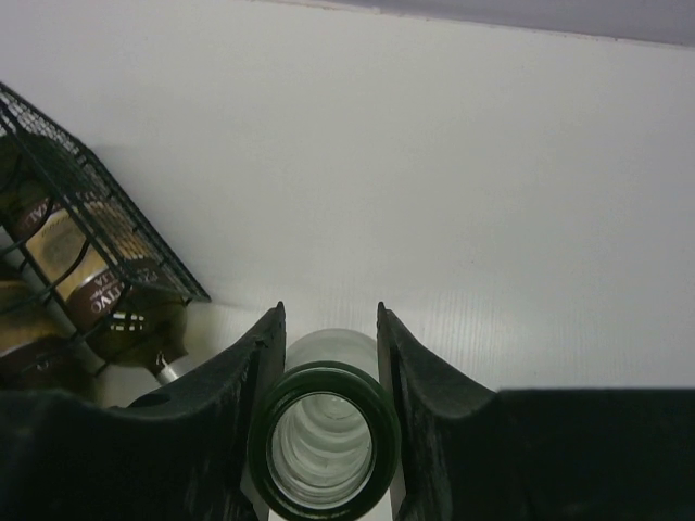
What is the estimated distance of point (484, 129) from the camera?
1.383ft

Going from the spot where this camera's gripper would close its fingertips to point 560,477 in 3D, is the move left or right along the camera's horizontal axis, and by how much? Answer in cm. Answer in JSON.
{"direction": "right", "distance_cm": 2.2}

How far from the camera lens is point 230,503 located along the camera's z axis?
0.252 feet

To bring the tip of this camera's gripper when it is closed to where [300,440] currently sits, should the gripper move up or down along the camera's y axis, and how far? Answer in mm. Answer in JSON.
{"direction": "down", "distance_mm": 19}

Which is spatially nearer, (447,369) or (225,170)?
(447,369)

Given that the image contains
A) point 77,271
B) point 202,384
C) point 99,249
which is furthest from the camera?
point 77,271

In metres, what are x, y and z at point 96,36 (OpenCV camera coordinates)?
(-0.262, -0.234, 0.434)

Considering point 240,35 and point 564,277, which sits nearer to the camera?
point 564,277

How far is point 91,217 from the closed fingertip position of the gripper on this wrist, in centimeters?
20.4

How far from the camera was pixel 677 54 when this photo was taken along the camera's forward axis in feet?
1.452

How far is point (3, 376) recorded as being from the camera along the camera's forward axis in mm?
290

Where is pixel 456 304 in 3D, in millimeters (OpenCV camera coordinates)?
(96, 38, 388)

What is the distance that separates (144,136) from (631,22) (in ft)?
1.640

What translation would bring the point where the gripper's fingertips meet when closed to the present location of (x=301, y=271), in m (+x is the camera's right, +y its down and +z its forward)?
(-0.039, -0.011, 0.242)

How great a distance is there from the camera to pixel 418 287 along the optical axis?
0.390m

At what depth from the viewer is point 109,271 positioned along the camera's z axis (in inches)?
12.02

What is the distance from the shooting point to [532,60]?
438mm

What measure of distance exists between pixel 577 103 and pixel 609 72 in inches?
2.09

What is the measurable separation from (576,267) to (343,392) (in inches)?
14.80

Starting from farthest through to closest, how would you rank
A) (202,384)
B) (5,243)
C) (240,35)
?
(240,35) → (5,243) → (202,384)

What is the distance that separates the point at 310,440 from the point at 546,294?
35.4 centimetres

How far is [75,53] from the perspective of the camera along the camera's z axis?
1.408ft

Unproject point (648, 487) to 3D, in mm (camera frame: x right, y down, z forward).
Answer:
(21, 16, 30)

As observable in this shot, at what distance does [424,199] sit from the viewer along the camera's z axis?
0.407 metres

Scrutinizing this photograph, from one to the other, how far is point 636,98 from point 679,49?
0.256 feet

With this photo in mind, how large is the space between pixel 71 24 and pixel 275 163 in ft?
0.870

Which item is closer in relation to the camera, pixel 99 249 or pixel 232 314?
pixel 99 249
